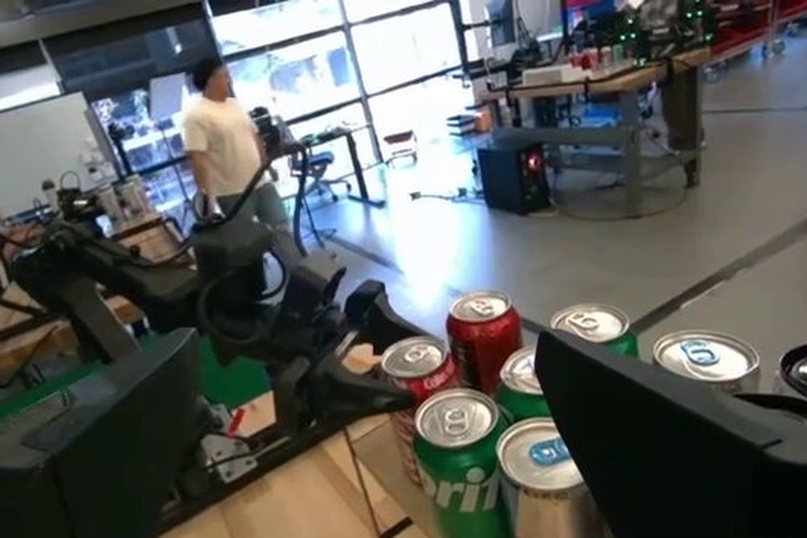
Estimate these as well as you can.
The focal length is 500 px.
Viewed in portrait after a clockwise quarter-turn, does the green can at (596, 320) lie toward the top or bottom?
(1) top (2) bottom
(2)
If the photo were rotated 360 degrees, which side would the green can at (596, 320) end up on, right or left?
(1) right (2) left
(1)
